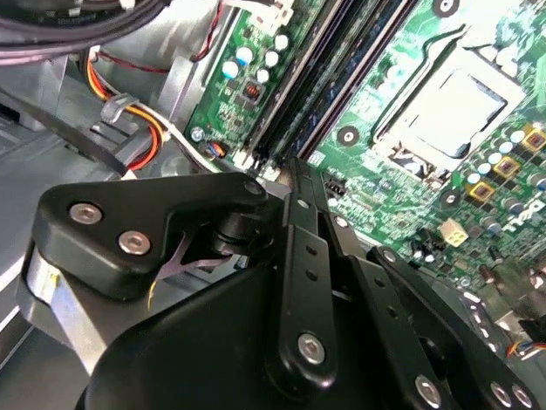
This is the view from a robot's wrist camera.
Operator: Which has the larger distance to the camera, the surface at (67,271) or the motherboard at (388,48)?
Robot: That would be the motherboard at (388,48).
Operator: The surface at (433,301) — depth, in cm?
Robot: The surface at (433,301) sits about 10.7 cm away.
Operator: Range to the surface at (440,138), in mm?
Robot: That's 182 mm.
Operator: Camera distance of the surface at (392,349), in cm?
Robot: It's 7.3 cm away.
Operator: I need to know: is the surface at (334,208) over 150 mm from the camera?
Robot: Yes.
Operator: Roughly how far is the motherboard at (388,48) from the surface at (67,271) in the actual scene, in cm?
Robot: Close to 16.3 cm.
